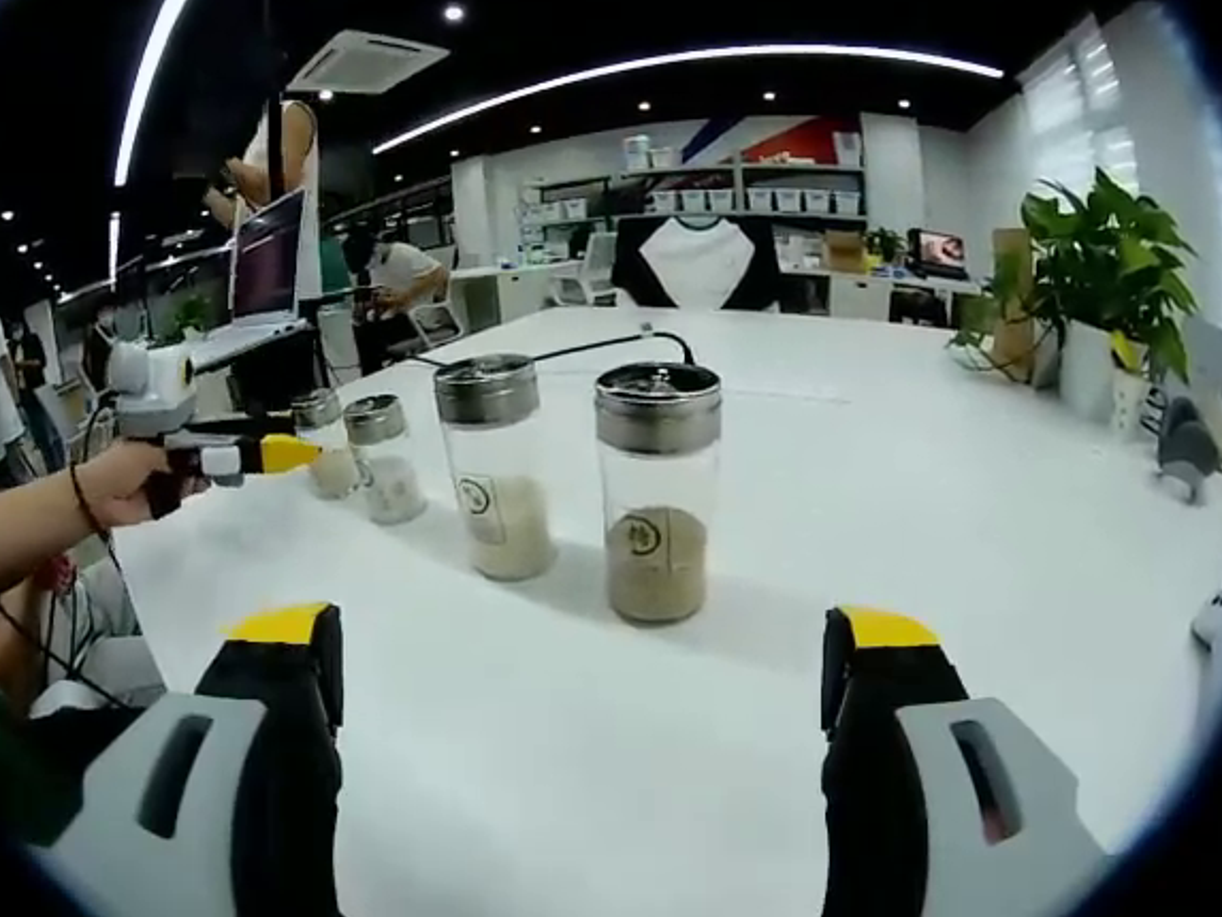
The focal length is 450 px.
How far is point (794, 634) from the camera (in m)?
0.185
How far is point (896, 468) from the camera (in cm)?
31.2
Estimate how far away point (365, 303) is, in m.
2.169
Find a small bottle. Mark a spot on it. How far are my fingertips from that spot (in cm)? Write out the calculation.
Where the fingertips would meet: pixel (619, 594), depth ≈ 12.8 cm
Small bottle: pixel (655, 406), depth ≈ 16.6 cm
Ahead = object depth - fingertip depth = 16.6 - 12.8 = 3.8 cm
Right of the fingertips ≈ 1.6 cm
Down from the fingertips ≈ -5.7 cm
Total distance = √(ahead² + right² + down²) = √(3.8² + 1.6² + (-5.7)²) = 7.0 cm
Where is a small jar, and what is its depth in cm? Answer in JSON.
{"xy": [376, 421], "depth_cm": 28.1}
